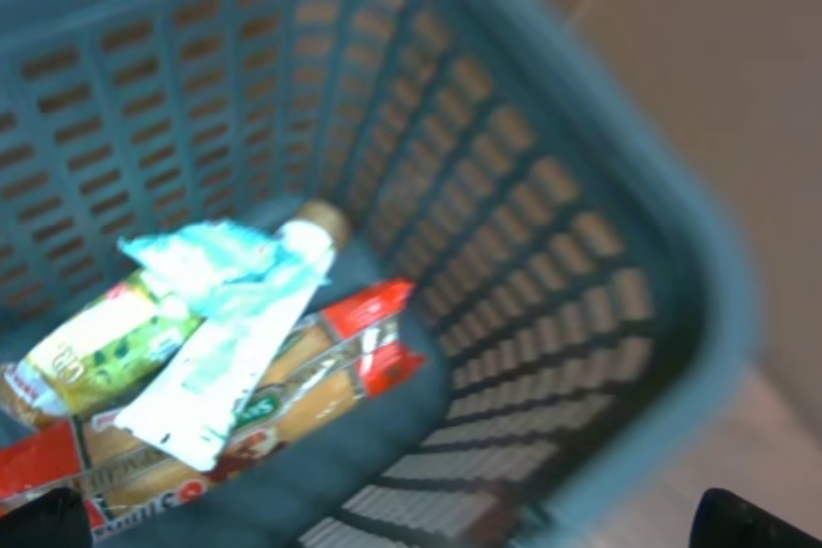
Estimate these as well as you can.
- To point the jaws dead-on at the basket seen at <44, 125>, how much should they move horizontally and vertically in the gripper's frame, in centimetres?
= left by 16.2; up by 3.5
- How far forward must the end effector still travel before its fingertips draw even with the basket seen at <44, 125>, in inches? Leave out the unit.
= 8.5
